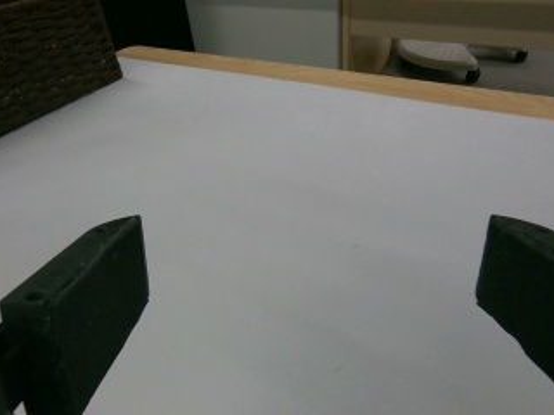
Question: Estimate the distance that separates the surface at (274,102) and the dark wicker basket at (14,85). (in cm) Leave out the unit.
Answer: 29.4

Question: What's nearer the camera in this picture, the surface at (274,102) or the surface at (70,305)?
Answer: surface at (70,305)

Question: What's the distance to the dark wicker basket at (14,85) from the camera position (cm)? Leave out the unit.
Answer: 42.2

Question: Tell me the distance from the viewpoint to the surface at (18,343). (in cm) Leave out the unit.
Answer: 6.0

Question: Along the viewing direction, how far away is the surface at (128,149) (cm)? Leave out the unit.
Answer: 38.1

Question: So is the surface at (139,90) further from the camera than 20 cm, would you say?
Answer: Yes.

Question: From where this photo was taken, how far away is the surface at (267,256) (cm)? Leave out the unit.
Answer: 25.5

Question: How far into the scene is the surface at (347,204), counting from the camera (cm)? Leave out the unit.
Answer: 28.5

